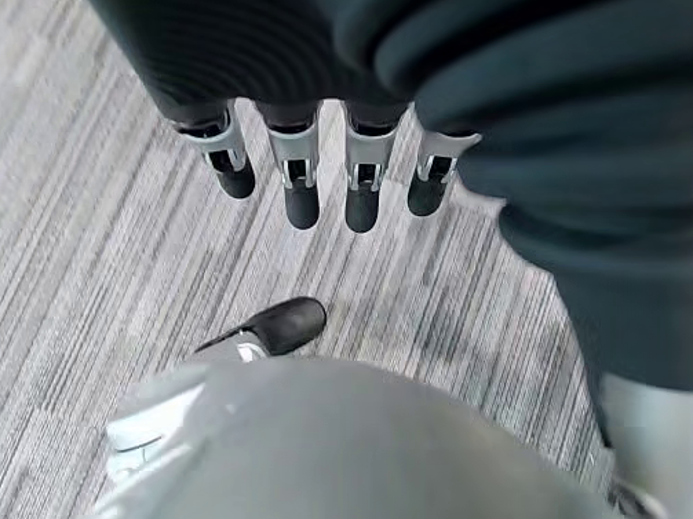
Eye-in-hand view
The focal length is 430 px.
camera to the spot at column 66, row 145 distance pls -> ~0.559 m
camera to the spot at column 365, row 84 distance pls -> ~0.112 m
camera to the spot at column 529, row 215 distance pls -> ~0.092 m
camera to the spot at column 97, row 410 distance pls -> ~0.514 m
